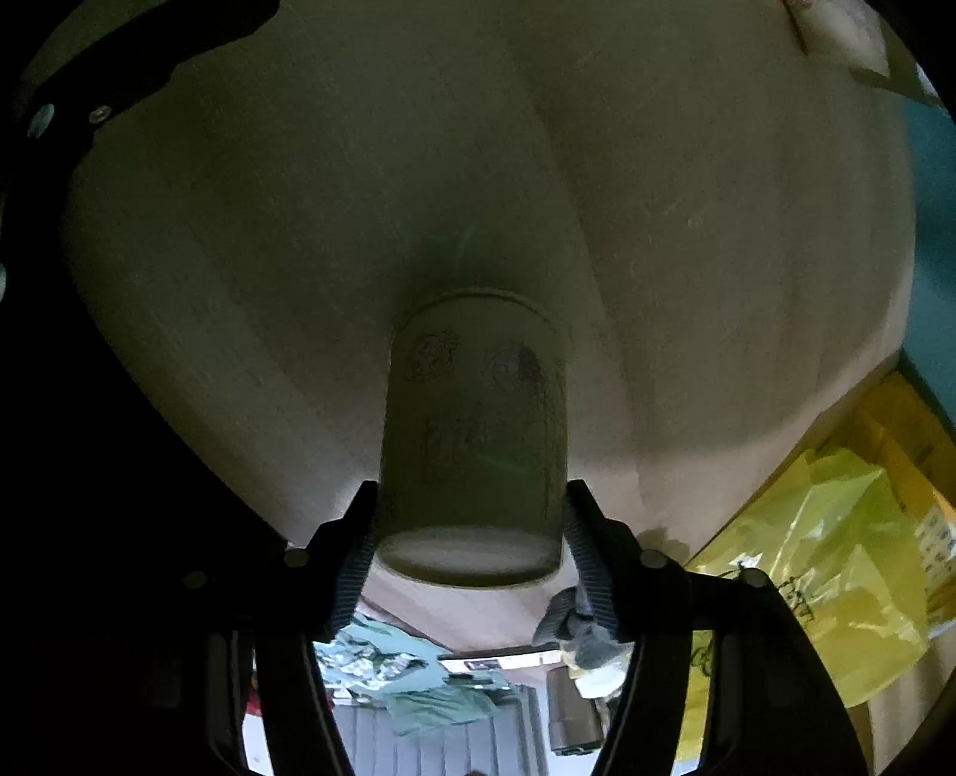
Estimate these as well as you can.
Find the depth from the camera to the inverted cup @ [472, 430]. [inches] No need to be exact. approx. 4 in
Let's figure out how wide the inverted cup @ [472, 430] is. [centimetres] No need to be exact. approx. 5 cm
